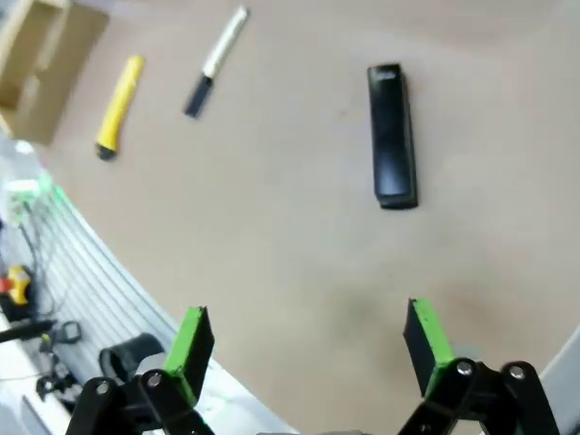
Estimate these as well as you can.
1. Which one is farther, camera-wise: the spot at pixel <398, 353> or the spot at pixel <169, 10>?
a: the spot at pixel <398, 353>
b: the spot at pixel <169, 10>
b
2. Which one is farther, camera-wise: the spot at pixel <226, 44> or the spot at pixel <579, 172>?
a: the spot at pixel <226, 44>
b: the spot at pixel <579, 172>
a
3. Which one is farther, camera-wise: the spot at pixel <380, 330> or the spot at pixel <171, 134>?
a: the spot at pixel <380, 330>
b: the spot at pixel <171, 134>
b
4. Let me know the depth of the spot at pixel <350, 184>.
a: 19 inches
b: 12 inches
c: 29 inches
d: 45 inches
b
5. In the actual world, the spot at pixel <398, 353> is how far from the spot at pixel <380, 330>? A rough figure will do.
1 inch
